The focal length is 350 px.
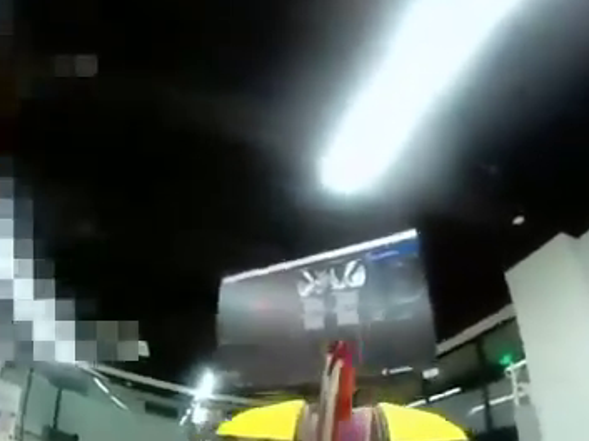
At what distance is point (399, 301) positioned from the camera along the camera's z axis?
2.403ft

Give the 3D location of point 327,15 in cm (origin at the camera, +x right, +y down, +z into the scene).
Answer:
(13.4, -102.1, 154.3)

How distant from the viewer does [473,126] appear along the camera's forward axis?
6.246ft

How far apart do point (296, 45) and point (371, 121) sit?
56.7cm

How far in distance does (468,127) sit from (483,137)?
0.420ft

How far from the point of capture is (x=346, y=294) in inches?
32.02

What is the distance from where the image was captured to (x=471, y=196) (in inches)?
89.98

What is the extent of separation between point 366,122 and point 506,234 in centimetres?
163.8

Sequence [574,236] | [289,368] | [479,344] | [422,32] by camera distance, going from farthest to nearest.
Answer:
[479,344]
[574,236]
[422,32]
[289,368]

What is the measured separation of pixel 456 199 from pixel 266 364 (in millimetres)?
2007

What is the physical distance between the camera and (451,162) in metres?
2.121

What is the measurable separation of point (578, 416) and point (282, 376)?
2.376 meters

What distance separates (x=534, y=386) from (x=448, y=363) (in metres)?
1.760

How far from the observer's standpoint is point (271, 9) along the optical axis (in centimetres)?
155.5

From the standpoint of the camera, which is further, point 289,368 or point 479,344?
point 479,344

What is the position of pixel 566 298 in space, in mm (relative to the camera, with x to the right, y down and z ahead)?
(2088, 594, 2091)

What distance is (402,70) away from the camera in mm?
1499

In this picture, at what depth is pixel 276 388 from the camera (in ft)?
2.535

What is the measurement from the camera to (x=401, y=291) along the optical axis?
0.744 m

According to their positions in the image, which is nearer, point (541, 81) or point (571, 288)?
point (541, 81)

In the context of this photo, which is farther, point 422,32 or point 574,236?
point 574,236

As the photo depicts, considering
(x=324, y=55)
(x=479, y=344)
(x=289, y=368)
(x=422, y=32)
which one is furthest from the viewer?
(x=479, y=344)

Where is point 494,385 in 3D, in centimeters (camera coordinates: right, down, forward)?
(207.6, 175.1, 300.1)
